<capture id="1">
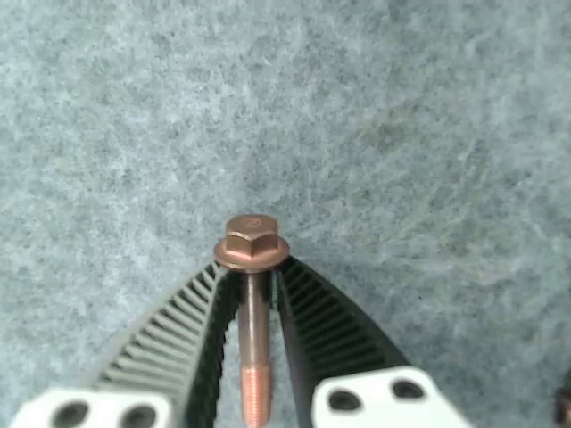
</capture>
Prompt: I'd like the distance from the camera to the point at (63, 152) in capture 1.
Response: 15.6 centimeters.

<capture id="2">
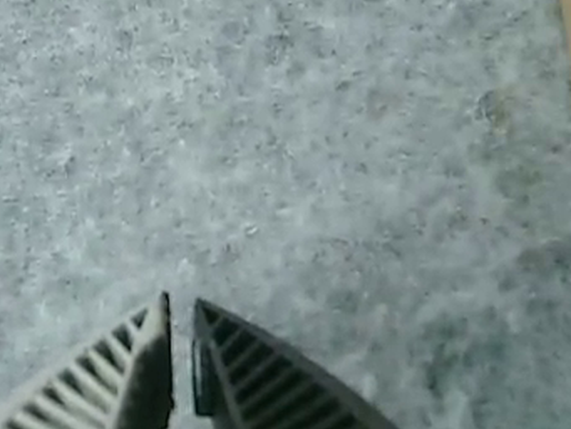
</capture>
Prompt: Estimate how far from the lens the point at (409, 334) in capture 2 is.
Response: 18.1 centimeters.

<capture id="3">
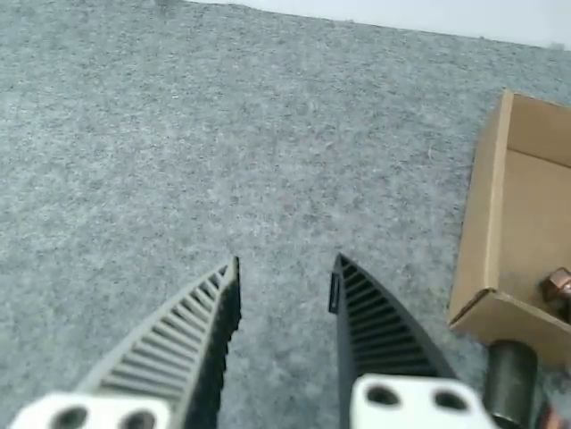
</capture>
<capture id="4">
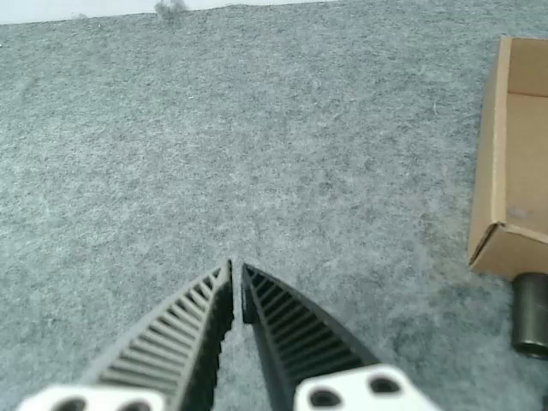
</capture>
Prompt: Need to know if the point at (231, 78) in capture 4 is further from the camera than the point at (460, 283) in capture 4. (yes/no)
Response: Yes.

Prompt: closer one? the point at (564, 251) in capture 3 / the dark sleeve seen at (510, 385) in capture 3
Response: The dark sleeve seen at (510, 385) in capture 3.

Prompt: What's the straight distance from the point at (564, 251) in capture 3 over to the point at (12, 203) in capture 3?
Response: 33.2 centimeters.

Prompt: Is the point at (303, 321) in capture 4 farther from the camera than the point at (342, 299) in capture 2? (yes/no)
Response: No.

